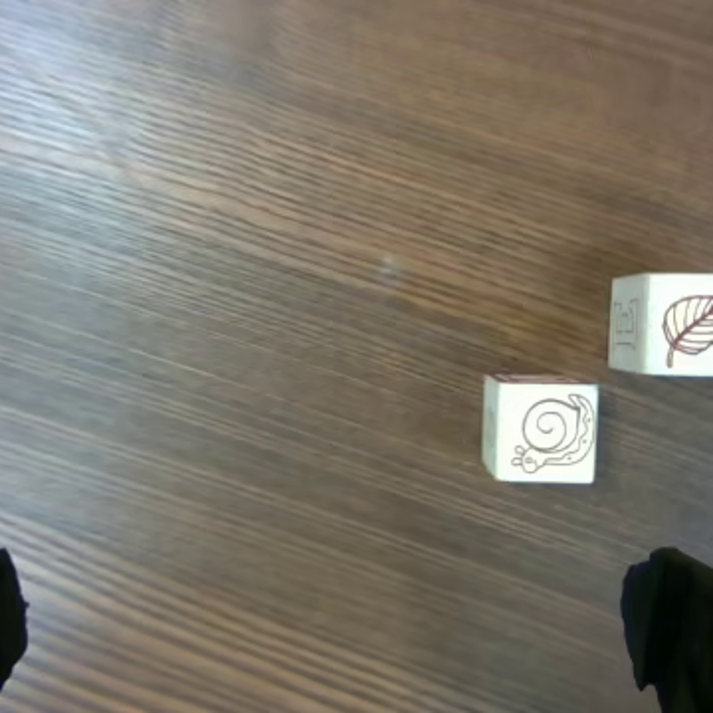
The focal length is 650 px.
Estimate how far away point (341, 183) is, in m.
0.223
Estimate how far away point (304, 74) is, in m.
0.222
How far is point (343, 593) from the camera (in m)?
0.230
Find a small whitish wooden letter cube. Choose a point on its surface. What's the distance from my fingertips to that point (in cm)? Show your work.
Where the fingertips would meet: pixel (328, 585), depth ≈ 9.5 cm
Small whitish wooden letter cube: pixel (537, 407), depth ≈ 19.2 cm
Ahead = object depth - fingertip depth = 19.2 - 9.5 = 9.7 cm
Right of the fingertips ≈ 6.1 cm
Down from the fingertips ≈ -1.9 cm
Total distance = √(ahead² + right² + down²) = √(9.7² + 6.1² + (-1.9)²) = 11.6 cm
